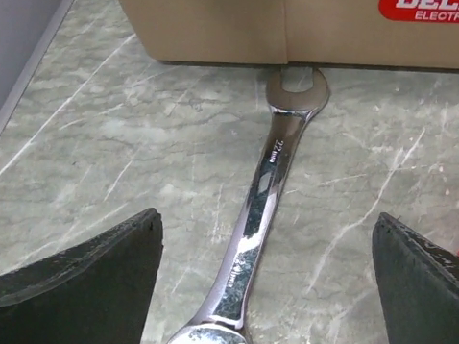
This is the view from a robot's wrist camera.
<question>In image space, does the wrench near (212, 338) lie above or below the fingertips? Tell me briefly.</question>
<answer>The wrench near (212, 338) appears below the fingertips in the 2D image.</answer>
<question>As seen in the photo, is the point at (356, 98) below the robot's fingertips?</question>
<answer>No.</answer>
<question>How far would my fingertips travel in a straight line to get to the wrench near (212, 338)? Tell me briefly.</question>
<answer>The wrench near (212, 338) is located 10 centimetres from the end effector's fingertips.</answer>
